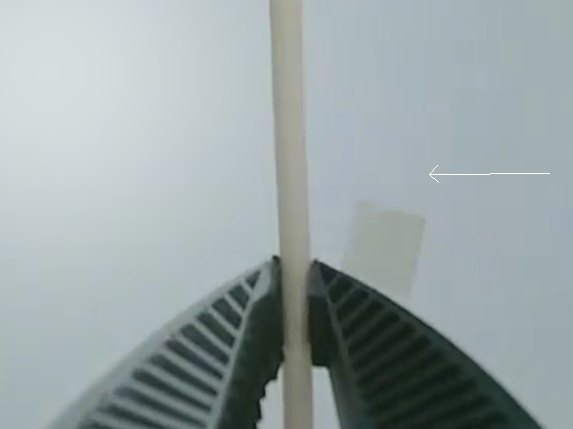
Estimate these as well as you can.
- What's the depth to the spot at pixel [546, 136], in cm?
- About 50.1 centimeters
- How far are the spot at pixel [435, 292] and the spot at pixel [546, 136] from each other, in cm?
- About 14.7 centimeters
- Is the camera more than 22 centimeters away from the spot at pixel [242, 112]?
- Yes
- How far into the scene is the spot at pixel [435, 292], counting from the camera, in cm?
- About 49.6 centimeters
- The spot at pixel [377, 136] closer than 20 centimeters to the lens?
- No
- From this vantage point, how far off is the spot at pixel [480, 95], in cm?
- About 49.3 centimeters
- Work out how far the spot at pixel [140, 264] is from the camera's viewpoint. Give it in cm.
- About 45.7 centimeters
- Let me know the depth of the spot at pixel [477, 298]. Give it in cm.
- About 50.1 centimeters
